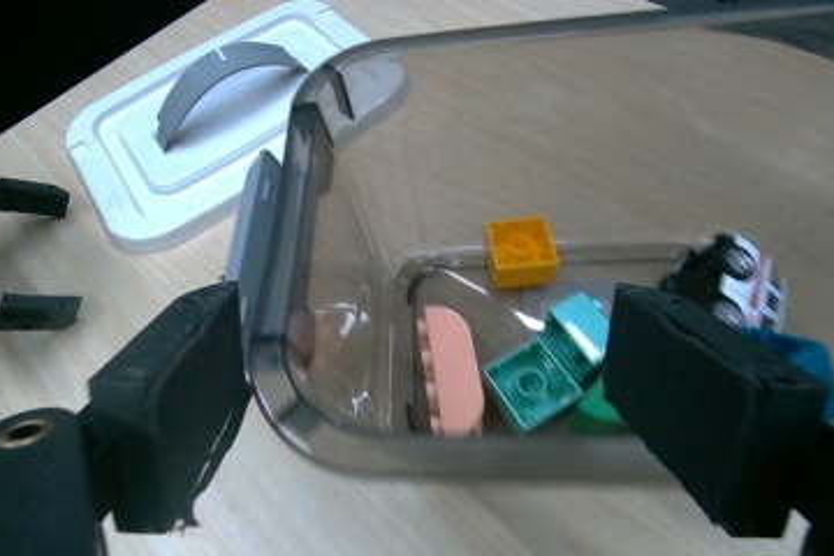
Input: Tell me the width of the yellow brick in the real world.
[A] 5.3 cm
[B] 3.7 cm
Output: B
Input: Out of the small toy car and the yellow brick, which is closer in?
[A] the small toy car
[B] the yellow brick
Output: A
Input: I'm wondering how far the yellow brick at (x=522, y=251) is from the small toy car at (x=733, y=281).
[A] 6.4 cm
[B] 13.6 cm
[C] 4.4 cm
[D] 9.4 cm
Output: D
